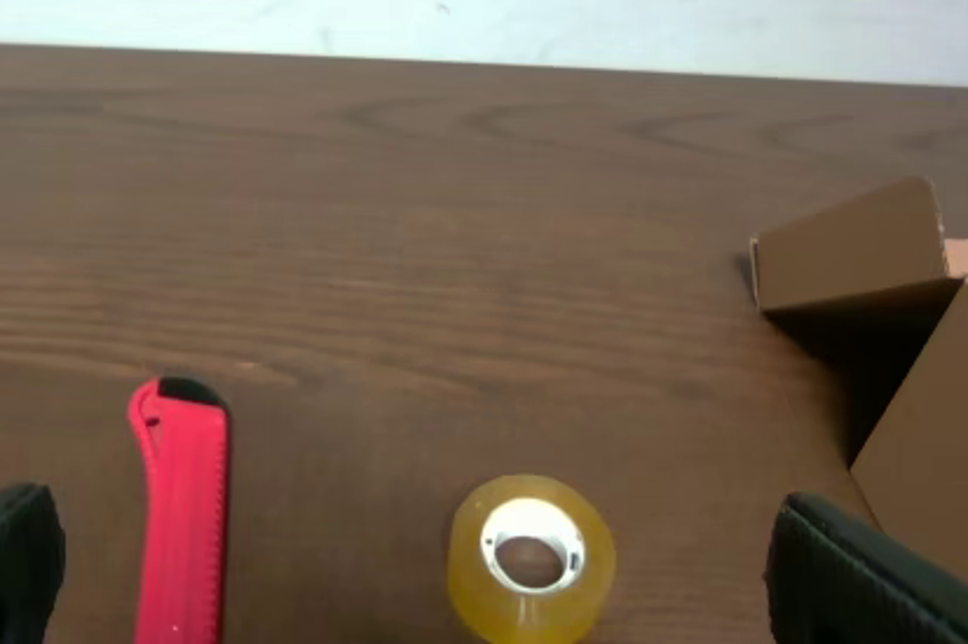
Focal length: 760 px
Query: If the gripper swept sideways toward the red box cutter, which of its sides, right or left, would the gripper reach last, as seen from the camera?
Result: left
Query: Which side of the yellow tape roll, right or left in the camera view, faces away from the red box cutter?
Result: right
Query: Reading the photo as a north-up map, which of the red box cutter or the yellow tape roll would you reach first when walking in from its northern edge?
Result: the red box cutter
